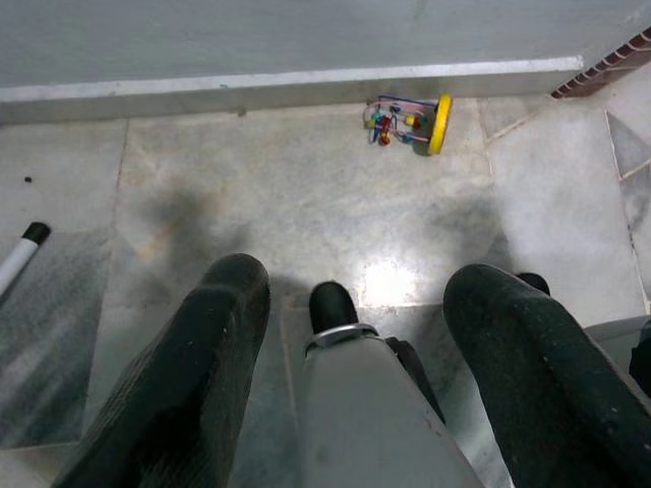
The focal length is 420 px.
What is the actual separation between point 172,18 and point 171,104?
20.3cm

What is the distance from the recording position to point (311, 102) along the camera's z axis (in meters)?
0.66

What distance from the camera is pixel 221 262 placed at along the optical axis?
93 mm

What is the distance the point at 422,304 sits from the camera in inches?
26.39

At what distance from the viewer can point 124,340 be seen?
2.147 ft

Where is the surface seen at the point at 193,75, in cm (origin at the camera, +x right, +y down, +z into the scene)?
(-18.4, -23.2, 57.6)

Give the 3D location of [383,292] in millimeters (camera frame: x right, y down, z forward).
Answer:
(91, 79, 669)

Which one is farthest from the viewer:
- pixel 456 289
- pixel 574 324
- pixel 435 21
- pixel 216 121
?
pixel 216 121

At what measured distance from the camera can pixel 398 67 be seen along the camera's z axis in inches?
23.39

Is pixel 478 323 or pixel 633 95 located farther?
pixel 633 95

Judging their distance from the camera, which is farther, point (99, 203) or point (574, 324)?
point (99, 203)

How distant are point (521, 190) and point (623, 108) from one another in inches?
9.00

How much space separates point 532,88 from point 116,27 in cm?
60.3

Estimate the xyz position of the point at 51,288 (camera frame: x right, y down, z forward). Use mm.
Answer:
(-434, 71, 655)

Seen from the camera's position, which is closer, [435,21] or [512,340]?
[512,340]

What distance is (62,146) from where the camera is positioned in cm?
66.5

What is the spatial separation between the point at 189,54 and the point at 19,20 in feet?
0.56

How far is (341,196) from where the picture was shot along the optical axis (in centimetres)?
67.4

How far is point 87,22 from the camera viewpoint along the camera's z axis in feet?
1.45

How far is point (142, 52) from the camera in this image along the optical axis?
0.51 meters

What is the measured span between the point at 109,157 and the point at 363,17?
0.45 m

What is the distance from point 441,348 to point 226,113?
0.51m

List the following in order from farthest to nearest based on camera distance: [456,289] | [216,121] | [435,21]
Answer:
[216,121], [435,21], [456,289]
